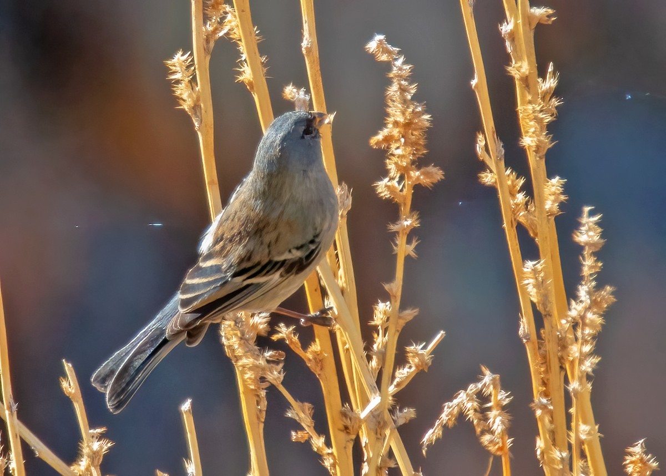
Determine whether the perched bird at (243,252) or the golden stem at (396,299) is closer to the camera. The golden stem.
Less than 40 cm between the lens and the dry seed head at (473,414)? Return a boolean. True
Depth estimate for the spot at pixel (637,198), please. 49.9 cm.
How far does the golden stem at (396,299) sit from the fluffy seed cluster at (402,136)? 5.6 cm.
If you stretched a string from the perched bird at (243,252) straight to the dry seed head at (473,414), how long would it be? 13.7 cm.
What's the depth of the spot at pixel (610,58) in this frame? 48.6 cm.
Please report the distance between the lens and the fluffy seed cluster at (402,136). 31.9 cm.
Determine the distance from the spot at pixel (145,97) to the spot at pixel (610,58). 24.5 cm.
